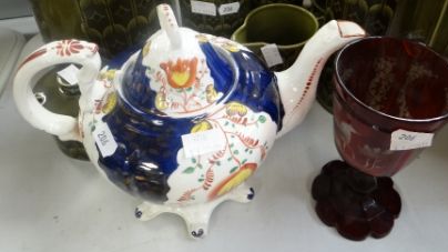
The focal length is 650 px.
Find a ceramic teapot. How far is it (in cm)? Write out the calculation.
Pixel: (180, 111)
Edge pixels: (33, 124), (313, 98)
Apparent span = √((313 − 33)² + (124 − 98)²) = 281 px
True span ≈ 20.6 cm
Distance = focal length × true span / apparent span = 650 × 20.6 / 281 = 47.7 cm
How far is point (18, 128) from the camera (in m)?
0.633
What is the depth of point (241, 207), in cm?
56.7
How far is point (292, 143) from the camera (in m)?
0.621
